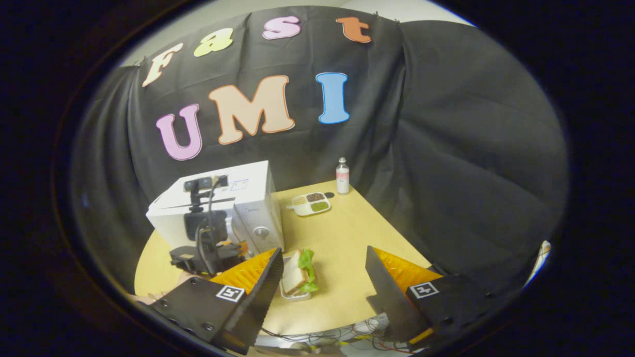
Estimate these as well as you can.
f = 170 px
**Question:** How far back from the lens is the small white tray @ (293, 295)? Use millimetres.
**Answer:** Roughly 296 millimetres.

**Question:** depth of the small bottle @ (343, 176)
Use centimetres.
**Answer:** 73.3 centimetres, roughly.

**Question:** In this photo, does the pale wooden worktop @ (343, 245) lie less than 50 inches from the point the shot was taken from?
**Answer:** Yes.

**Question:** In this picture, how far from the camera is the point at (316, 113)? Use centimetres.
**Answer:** Depth: 72.7 centimetres.

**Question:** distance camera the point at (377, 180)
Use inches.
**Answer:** Somewhere near 38.8 inches.

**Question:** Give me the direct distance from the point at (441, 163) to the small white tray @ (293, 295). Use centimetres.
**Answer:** About 80.4 centimetres, straight-line.

